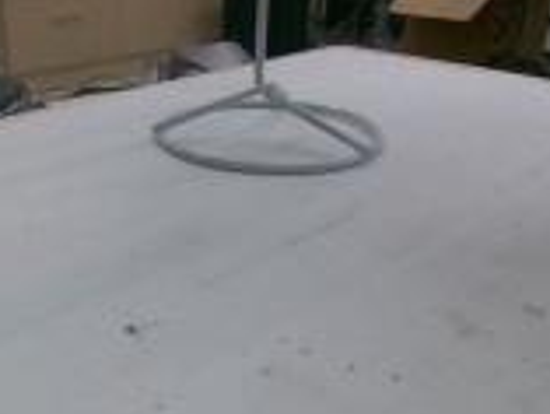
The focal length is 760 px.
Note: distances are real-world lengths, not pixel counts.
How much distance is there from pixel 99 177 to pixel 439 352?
21.3cm

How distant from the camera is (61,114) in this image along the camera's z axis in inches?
19.46

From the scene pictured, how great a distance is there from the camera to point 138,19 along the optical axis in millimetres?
3247

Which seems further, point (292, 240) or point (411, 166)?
point (411, 166)

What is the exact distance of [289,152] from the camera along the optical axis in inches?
17.57

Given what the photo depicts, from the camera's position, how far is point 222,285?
29.0 centimetres

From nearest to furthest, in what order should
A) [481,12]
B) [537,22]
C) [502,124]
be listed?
[502,124] < [481,12] < [537,22]

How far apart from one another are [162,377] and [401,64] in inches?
19.80

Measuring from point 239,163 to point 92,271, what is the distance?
0.14 m

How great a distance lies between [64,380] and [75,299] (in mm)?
52

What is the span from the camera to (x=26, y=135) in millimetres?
451

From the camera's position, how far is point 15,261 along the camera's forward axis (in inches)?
11.83

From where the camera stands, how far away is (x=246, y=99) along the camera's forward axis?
529 millimetres

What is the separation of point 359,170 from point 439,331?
166mm

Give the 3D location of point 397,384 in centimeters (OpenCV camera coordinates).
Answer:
(3.8, 5.5, 23.6)

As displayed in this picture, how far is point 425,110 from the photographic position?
1.794ft

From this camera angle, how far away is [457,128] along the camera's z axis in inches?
19.95

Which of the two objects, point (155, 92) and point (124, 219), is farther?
point (155, 92)

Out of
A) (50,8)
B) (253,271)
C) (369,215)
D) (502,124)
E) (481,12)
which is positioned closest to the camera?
(253,271)

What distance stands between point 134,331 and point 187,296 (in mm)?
31

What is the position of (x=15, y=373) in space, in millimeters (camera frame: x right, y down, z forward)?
(-81, 52, 229)

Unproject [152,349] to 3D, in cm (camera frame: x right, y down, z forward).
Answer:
(-4.1, 4.7, 24.6)

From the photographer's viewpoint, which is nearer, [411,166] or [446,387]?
[446,387]
